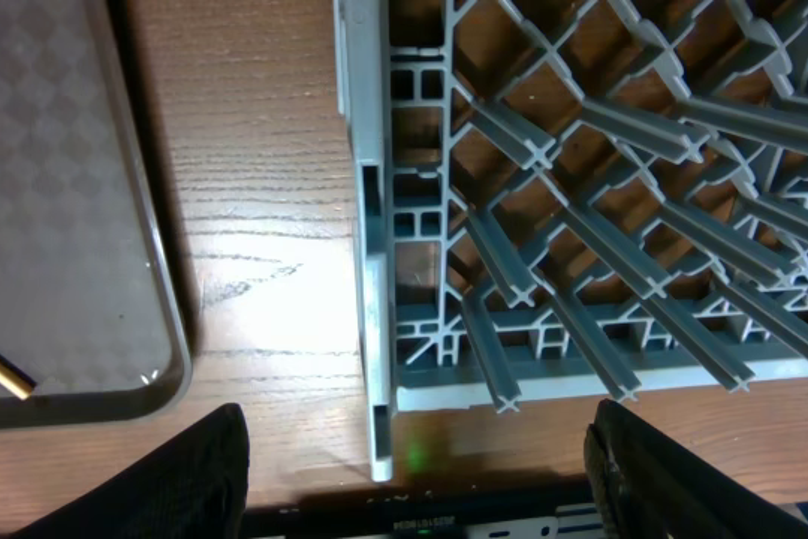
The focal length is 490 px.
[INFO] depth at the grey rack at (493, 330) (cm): 24.5
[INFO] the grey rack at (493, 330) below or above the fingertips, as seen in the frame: above
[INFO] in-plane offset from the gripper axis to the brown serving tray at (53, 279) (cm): left by 19.0; down by 4.0
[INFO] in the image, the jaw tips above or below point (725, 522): above
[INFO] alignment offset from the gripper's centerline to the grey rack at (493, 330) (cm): right by 4.1; down by 6.0
